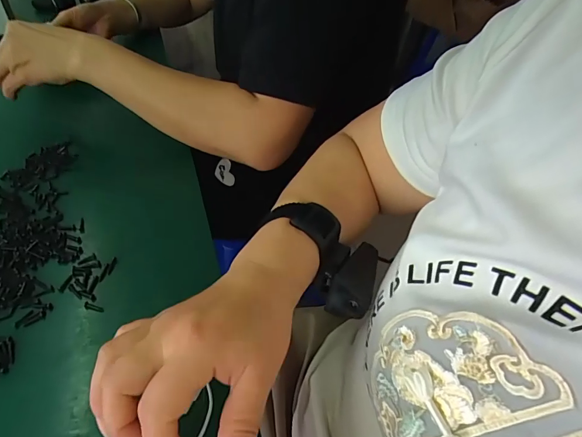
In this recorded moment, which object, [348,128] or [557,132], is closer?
[557,132]

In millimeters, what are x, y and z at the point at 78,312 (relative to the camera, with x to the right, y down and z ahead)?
(-176, 77, 285)

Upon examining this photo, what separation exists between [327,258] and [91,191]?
266mm

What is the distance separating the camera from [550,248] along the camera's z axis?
6.93 inches

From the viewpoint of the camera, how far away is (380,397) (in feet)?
0.775

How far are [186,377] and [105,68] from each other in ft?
1.122

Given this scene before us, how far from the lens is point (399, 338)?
0.735 ft

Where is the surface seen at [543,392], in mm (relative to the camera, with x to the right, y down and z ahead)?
(103, 72, 175)

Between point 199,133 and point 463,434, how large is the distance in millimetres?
327

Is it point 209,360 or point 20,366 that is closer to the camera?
point 209,360

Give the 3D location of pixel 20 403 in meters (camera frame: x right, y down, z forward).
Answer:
(-0.188, 0.129, 0.237)

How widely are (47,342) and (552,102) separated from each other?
35.7cm

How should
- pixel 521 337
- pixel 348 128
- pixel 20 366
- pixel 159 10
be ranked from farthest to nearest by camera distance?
pixel 159 10
pixel 348 128
pixel 20 366
pixel 521 337

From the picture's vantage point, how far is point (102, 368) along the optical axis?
19.7 cm

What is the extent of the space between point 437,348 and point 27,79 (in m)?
0.460

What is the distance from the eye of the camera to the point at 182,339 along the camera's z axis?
0.620 feet

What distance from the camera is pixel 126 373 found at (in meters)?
0.191

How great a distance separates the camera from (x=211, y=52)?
1261 millimetres

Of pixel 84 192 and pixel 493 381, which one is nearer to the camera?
pixel 493 381

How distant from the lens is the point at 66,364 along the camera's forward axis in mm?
259

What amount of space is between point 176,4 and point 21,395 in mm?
702

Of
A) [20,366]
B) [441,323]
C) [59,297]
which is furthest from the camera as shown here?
[59,297]

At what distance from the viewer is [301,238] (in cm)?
26.9
